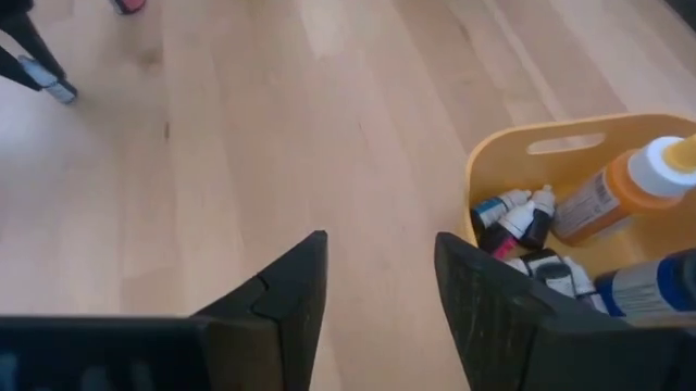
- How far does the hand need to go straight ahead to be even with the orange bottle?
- 7.0 cm
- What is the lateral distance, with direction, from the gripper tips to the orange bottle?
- right by 13.7 cm
